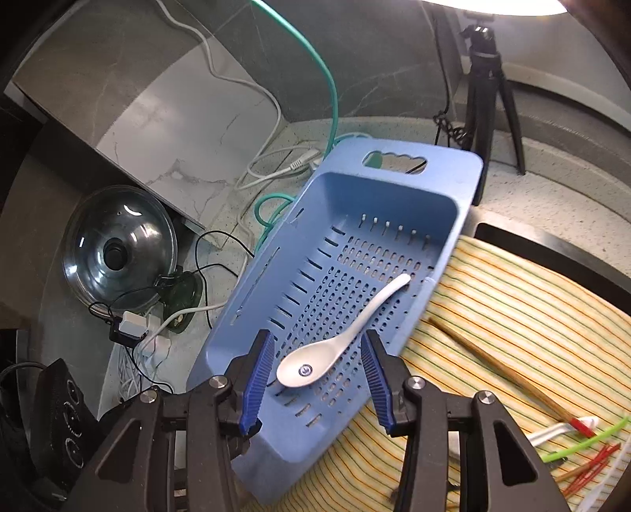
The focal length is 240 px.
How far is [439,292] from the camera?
7.62 inches

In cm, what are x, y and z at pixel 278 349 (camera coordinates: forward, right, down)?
(28.5, -4.7, 9.3)

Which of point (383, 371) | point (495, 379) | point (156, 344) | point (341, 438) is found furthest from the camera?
point (156, 344)

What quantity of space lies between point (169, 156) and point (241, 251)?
0.22 meters

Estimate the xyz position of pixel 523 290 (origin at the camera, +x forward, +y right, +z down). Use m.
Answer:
(0.153, 0.178, 0.014)

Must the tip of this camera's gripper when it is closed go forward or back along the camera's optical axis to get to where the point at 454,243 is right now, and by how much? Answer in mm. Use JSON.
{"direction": "forward", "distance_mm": 30}

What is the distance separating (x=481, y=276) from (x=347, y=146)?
209mm

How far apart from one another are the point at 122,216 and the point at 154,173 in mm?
194

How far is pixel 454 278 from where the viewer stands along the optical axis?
0.19 meters

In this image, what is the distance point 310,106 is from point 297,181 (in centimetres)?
15.3

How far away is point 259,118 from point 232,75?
0.11m

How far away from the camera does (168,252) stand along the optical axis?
0.49 m

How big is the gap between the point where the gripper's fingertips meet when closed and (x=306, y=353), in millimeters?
128

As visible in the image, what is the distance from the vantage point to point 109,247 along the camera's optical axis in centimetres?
36.3

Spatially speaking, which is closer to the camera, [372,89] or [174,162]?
[372,89]

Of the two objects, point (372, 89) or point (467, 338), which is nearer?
point (467, 338)

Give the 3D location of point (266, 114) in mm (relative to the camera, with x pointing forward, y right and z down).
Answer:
(411, -103, -324)

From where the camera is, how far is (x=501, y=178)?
23.4cm

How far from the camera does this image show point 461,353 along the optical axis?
0.17m

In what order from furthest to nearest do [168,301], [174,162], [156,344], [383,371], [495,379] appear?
[168,301], [156,344], [174,162], [495,379], [383,371]

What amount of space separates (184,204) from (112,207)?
0.21 m

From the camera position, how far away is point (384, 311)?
240 millimetres

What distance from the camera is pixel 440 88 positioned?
0.694 ft

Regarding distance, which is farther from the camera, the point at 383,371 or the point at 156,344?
the point at 156,344

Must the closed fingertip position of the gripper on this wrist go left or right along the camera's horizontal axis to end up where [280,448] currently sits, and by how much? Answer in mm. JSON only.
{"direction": "left", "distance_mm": 31}

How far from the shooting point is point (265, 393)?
0.25 meters

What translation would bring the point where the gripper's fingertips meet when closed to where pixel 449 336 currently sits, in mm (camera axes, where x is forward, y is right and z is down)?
(47, 109, 16)
